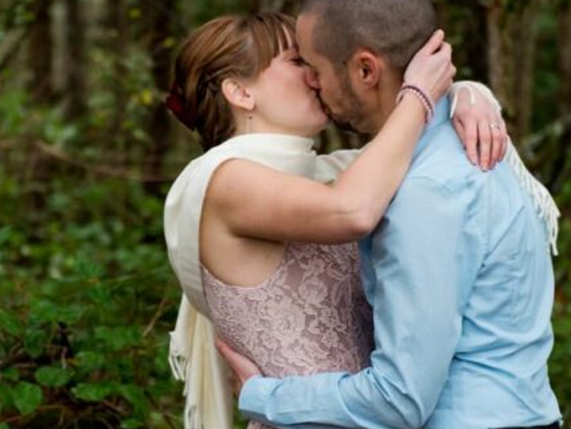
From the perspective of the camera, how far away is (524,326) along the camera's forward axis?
2.76 meters

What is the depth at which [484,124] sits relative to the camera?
109 inches

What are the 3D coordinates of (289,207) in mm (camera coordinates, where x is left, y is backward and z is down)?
(-8, -2668, -13)

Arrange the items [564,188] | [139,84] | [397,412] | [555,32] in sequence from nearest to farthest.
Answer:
[397,412] < [564,188] < [139,84] < [555,32]

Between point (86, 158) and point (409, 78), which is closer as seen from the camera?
point (409, 78)

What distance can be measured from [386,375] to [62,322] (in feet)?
5.49

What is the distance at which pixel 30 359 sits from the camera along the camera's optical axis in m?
4.08

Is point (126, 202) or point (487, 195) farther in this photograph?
point (126, 202)

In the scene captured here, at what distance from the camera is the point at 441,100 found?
285 cm

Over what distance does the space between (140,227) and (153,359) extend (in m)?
4.35

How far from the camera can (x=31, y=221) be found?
9766 mm

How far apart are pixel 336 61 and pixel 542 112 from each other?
21.0 meters

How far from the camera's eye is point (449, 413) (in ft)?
8.84

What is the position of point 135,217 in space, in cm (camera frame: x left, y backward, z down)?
(107, -951, 2)

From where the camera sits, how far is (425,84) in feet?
8.93

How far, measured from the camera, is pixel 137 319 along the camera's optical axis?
4.48m

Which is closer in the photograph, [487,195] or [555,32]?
[487,195]

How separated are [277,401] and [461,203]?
546 millimetres

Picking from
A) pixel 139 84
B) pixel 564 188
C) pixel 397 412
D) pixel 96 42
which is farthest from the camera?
pixel 96 42

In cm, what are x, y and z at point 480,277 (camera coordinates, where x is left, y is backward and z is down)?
(-39, -271, 13)

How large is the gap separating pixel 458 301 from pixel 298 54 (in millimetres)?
658

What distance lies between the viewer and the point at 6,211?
948cm

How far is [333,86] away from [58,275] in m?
4.98
